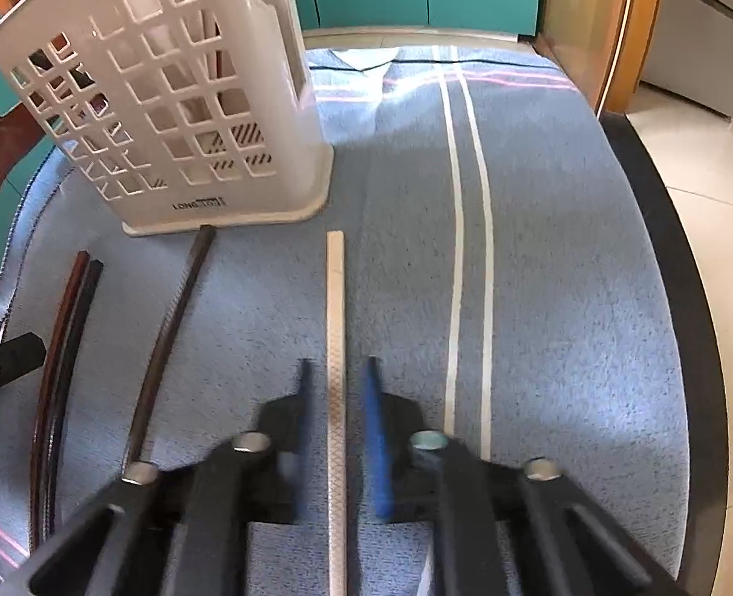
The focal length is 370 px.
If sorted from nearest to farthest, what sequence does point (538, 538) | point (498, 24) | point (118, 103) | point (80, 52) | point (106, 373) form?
1. point (538, 538)
2. point (80, 52)
3. point (118, 103)
4. point (106, 373)
5. point (498, 24)

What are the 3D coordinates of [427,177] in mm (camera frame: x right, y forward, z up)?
(32, 183, 62)

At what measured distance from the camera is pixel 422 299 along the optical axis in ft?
0.511

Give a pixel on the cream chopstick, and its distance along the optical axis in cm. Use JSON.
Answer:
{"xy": [335, 306], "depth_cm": 15.8}

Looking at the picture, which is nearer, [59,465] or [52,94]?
[52,94]

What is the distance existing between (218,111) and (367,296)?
0.331 ft

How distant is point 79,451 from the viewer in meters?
0.135

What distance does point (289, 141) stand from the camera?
0.499 ft

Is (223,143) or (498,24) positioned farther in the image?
(498,24)

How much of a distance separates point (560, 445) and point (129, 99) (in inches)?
8.67

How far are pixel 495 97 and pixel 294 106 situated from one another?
13.5 cm

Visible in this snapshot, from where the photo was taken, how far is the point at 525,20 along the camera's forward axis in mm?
1057

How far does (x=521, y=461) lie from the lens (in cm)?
11.8

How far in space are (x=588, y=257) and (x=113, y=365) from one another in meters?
0.236

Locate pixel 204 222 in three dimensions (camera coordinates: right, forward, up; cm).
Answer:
(-9.1, 19.2, 4.2)

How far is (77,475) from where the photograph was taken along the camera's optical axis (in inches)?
5.06

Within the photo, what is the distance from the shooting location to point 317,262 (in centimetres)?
17.3

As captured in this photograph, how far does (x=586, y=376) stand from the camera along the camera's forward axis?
126 mm
